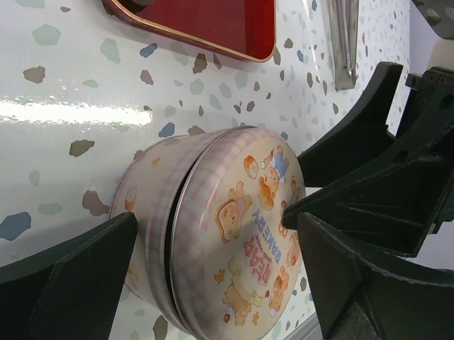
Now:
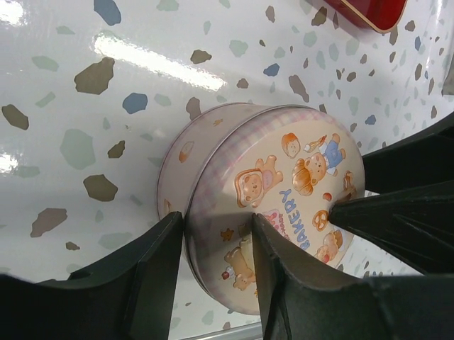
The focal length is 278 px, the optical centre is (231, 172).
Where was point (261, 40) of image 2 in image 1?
[145, 106]
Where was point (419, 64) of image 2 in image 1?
[308, 73]
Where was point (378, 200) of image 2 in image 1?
moved
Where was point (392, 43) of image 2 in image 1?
[278, 63]
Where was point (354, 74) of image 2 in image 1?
[252, 102]
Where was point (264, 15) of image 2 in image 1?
[140, 80]
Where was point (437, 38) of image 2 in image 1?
[315, 46]
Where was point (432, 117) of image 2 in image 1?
[335, 113]
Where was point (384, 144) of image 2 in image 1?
[303, 153]
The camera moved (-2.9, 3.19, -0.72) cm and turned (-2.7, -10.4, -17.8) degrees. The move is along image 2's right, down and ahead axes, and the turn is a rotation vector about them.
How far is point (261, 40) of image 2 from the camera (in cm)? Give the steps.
Same point in image 1: (145, 106)
Lens distortion: small
With the camera's turn undone = (145, 106) rotated by (2.7, 10.4, 17.8) degrees = (222, 79)
Parallax in x = 222 - 261 = -39 px
Pixels from centre = 222 - 231 = -9 px
Depth = (focal length * move right - pixels from centre * move ahead) / parallax = (278 * (-2.9) - (-9) * (-0.72)) / (-39) = (-806.2 - 6.48) / (-39) = -812.68 / (-39) = 20.8 cm
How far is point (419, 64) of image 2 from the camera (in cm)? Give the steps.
Same point in image 1: (308, 73)
Lens distortion: small
With the camera's turn undone = (308, 73) rotated by (2.7, 10.4, 17.8) degrees = (399, 89)
Parallax in y = 89 - 64 = 25 px
Pixels from centre = 89 - 172 = -83 px
Depth = (focal length * move down - pixels from centre * move ahead) / parallax = (278 * 3.19 - (-83) * (-0.72)) / 25 = (886.82 - 59.76) / 25 = 827.06 / 25 = 33.1 cm
